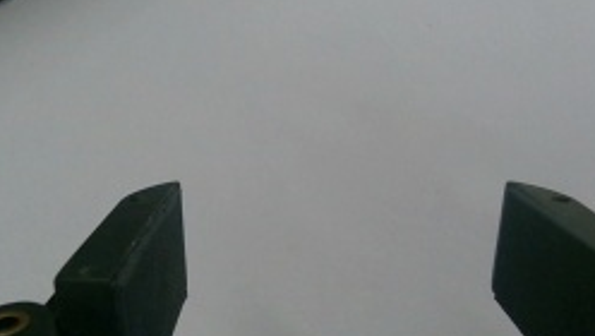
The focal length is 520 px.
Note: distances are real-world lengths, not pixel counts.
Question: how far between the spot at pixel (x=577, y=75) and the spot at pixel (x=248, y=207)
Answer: around 164 mm

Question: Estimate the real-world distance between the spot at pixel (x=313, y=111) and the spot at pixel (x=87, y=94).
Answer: around 112 mm

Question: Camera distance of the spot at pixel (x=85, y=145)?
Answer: around 239 mm

